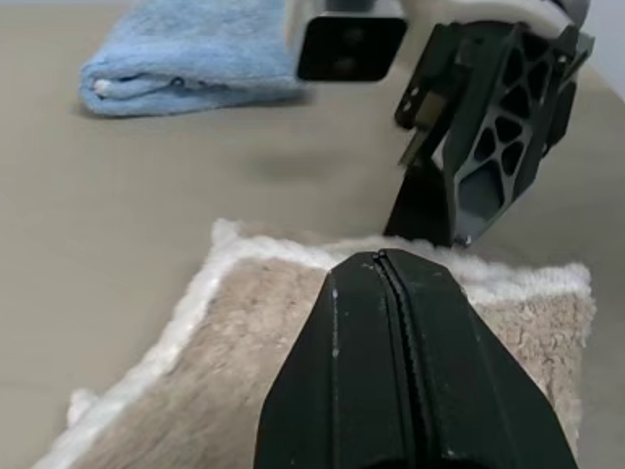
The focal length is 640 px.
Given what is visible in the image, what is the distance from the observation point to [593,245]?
0.27m

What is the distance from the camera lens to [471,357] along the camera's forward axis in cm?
6.9

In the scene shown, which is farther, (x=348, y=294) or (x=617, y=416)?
(x=617, y=416)

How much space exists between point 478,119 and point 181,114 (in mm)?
235

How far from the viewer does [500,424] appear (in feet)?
0.20

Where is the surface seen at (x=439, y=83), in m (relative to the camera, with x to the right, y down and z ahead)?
(0.047, -0.055, 0.233)

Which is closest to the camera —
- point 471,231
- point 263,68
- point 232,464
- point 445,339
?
point 445,339

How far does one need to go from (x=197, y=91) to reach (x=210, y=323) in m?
0.22

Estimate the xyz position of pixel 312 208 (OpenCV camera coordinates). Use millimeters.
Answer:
(0, -12, 295)

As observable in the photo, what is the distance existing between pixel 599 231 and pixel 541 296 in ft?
0.28

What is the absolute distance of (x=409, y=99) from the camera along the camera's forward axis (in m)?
0.25

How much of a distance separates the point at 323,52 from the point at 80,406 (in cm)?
14.7

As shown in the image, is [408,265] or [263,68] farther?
[263,68]

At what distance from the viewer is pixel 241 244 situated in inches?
9.50

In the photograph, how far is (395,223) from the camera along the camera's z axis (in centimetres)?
26.9

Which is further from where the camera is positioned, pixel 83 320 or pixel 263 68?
pixel 263 68

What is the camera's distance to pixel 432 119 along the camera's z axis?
0.775 feet

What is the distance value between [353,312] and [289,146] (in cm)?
27.9

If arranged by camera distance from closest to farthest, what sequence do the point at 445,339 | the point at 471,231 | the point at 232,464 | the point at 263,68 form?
the point at 445,339 < the point at 232,464 < the point at 471,231 < the point at 263,68

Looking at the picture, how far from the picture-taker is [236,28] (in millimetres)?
408

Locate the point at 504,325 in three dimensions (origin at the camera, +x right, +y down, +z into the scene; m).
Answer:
(0.060, 0.028, 0.200)

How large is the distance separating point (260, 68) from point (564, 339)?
259mm

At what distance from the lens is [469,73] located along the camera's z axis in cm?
21.7
